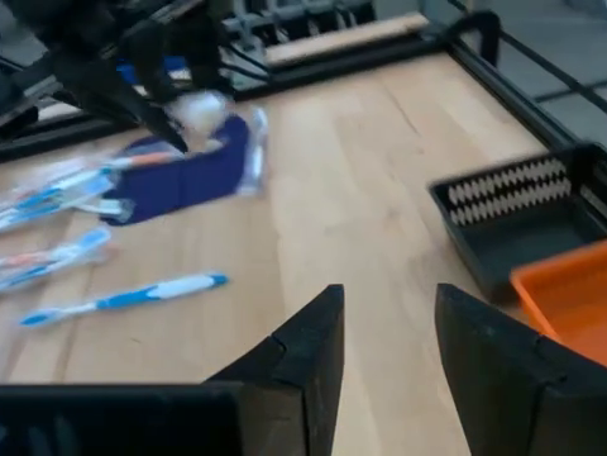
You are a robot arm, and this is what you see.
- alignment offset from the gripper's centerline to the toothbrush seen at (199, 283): 14.6 centimeters to the left, then 11.9 centimeters down.
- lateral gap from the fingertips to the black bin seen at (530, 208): 15.6 centimeters to the right.
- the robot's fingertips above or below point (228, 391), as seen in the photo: Above.
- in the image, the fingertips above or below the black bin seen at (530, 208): Below.
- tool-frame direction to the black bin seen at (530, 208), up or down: Down.
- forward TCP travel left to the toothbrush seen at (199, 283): 23.6 centimeters.
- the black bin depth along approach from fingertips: 26.4 centimeters.
